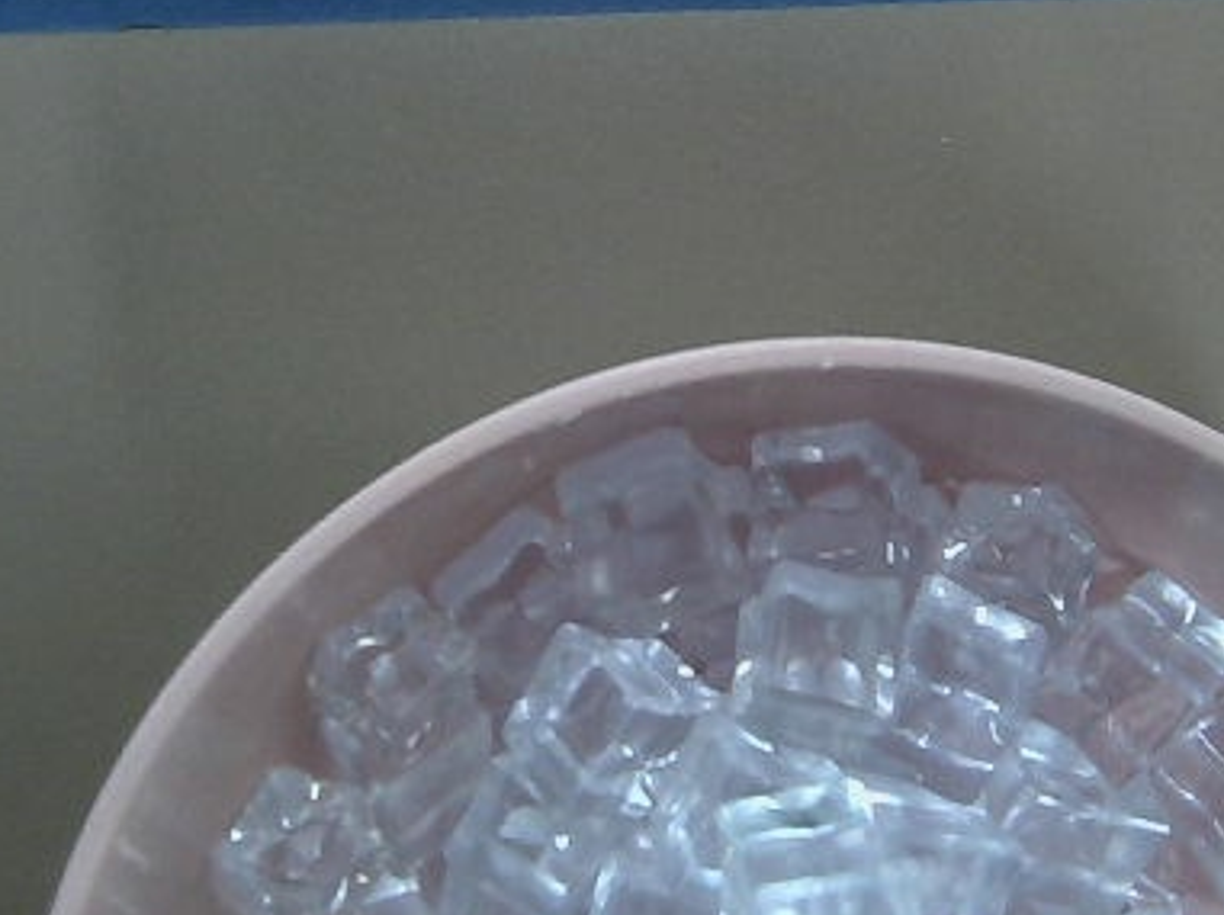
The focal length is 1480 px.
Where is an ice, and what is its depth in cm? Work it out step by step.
Pixel: (1151, 659)
Edges: (1073, 736), (1203, 606)
Size in pixels = sqrt((1203 - 1073)^2 + (736 - 606)^2) = 184 px
Physical size: about 2.8 cm
Depth = focal length * physical size / size in pixels = 1480 * 2.8 / 184 = 22.5 cm
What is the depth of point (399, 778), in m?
0.231
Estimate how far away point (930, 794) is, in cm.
22.6
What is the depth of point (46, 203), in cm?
27.3
